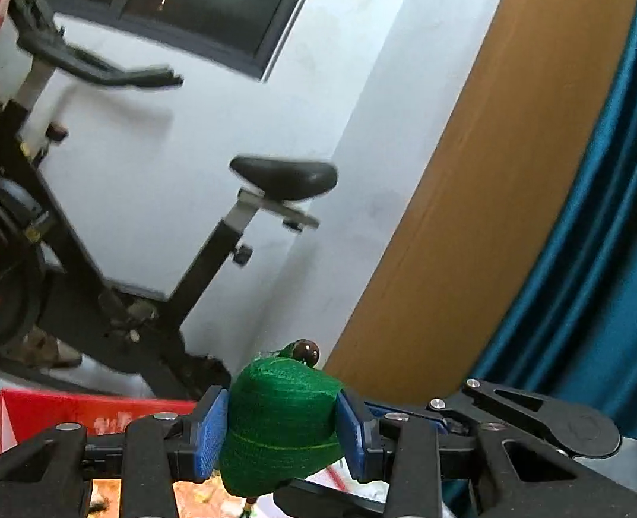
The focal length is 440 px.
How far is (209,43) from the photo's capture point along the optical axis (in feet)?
4.012

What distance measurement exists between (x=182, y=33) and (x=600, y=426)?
4.564ft

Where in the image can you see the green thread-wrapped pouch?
(279, 428)

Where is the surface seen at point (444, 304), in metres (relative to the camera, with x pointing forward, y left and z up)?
(0.836, -0.245, -0.085)

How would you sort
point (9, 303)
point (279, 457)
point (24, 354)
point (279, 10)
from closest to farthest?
point (279, 457), point (9, 303), point (24, 354), point (279, 10)

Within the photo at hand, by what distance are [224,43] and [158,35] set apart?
206 mm

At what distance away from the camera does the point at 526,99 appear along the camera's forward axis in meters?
0.731

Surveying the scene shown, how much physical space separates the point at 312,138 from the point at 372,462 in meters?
1.263

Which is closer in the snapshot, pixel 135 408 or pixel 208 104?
pixel 135 408

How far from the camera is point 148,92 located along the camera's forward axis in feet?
3.683

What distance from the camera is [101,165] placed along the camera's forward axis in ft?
3.757

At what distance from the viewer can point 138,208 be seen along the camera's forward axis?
47.90 inches

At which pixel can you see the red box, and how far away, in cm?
[50,413], 31.9 cm

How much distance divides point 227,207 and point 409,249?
686mm

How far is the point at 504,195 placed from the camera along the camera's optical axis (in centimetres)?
78.3

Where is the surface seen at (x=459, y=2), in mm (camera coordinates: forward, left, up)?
(884, -340, 606)

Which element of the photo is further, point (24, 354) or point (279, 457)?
point (24, 354)

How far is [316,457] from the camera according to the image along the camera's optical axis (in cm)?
14.2

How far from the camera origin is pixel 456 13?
2.900 ft
